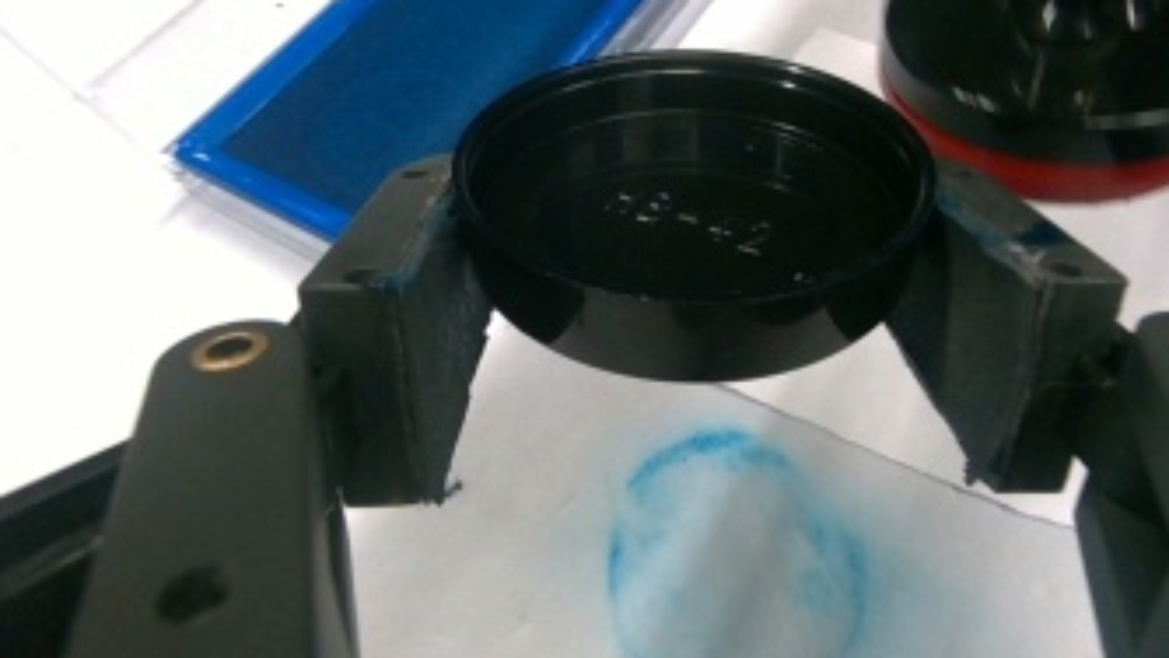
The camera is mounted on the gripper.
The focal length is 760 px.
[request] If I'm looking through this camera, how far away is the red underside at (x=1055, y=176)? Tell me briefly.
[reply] It's 4.0 inches away.
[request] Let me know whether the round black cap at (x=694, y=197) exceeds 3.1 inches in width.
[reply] nope
